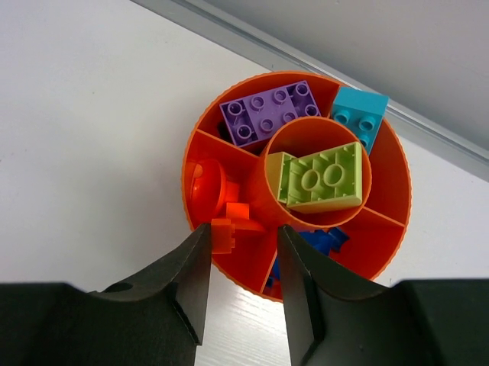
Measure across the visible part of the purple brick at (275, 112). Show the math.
True span ≈ 6.2 cm
Edges: (227, 126), (314, 101)
Span in pixels = √((314 − 227)² + (126 − 101)²) = 91 px
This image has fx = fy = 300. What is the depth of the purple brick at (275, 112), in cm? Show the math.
Depth = focal length × true span ÷ span in pixels = 300 × 6.2 ÷ 91 = 20.4 cm
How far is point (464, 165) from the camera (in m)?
0.328
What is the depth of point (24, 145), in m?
0.250
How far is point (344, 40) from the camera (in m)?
0.310
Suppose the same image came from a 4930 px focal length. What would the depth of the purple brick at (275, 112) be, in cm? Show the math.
Depth = focal length × true span ÷ span in pixels = 4930 × 6.2 ÷ 91 = 335.9 cm
